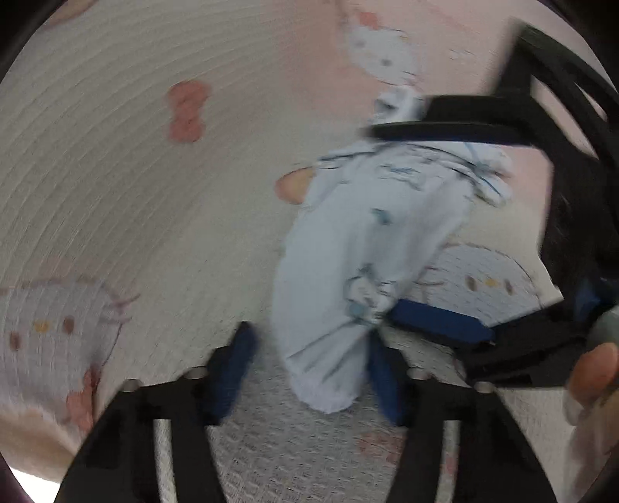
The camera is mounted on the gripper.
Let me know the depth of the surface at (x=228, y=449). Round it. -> 13 centimeters
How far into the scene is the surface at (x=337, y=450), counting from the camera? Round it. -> 13 centimeters
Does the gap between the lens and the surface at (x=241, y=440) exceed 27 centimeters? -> no
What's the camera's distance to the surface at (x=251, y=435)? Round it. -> 14 centimeters
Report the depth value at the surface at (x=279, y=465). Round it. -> 12 centimeters
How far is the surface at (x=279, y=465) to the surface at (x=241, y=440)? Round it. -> 3 centimeters
